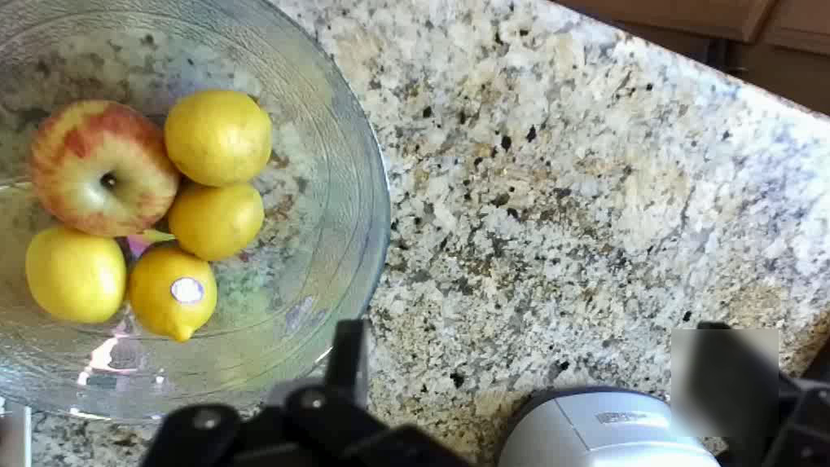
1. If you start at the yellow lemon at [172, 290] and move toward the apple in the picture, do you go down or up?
up
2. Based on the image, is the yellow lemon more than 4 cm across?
Yes
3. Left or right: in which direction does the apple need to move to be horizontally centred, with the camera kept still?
right
